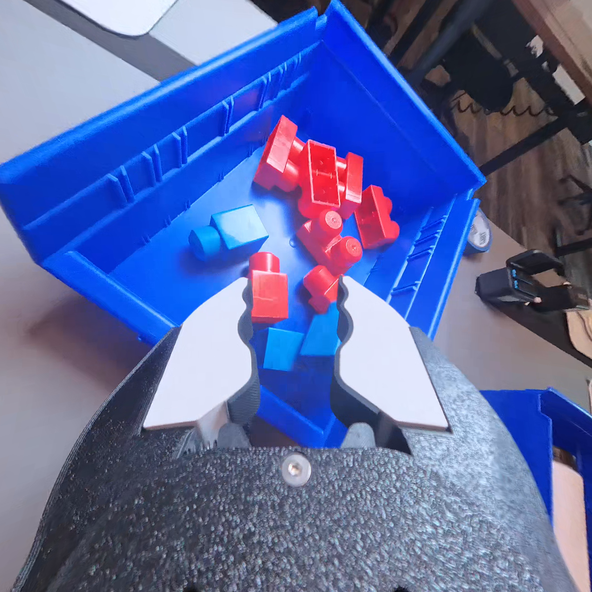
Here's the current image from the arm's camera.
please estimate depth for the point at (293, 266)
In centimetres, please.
~25.2 centimeters

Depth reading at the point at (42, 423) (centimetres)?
~15.3 centimeters

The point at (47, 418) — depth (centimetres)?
~15.5 centimeters

